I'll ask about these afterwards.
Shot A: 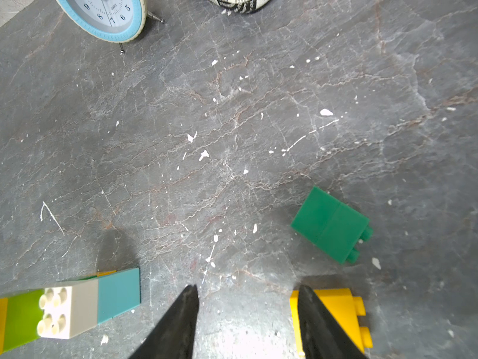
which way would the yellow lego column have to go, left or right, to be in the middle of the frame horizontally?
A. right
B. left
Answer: B
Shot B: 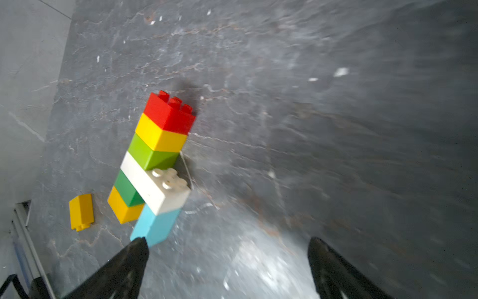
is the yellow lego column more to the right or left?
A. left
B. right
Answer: A
